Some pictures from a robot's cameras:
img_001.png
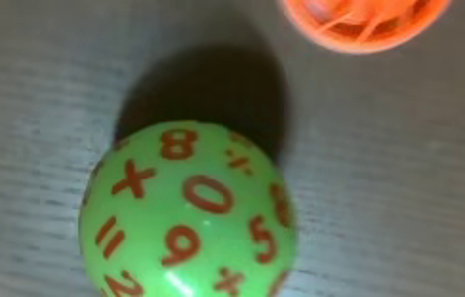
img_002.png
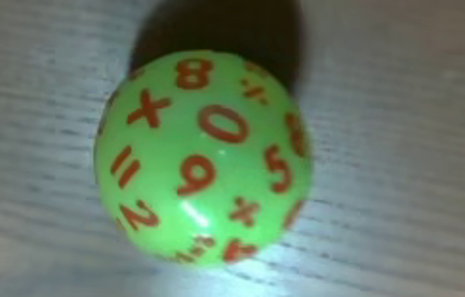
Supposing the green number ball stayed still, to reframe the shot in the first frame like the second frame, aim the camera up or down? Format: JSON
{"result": "down"}
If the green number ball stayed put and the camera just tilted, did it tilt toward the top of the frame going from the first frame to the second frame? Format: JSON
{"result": "no"}
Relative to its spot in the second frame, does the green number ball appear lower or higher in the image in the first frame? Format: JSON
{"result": "lower"}
